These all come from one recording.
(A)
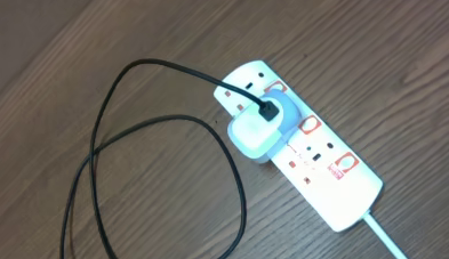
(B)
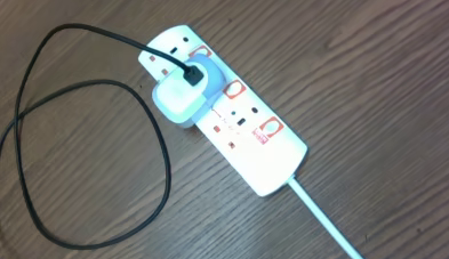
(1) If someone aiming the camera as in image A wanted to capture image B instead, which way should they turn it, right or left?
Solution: right
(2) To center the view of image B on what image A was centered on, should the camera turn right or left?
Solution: left
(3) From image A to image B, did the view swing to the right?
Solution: yes
